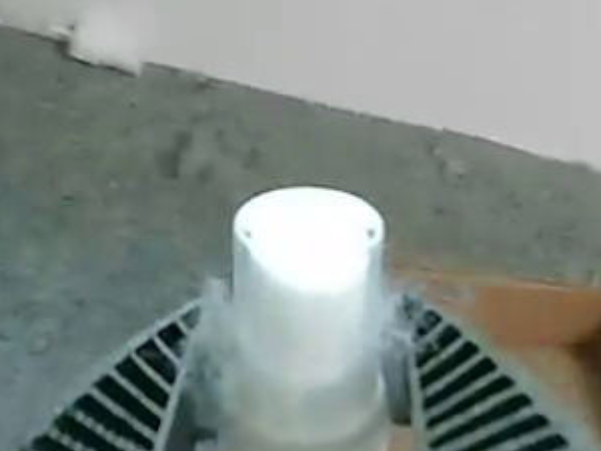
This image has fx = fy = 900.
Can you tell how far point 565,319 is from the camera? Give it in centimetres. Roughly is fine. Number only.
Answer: 43
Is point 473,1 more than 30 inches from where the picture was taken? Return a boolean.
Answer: False
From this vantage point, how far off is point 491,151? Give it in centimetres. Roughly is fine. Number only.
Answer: 55
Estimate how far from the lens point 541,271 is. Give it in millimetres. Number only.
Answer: 485
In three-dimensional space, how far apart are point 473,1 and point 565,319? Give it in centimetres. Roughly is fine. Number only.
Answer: 18
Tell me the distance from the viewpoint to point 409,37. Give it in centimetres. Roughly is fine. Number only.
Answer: 50
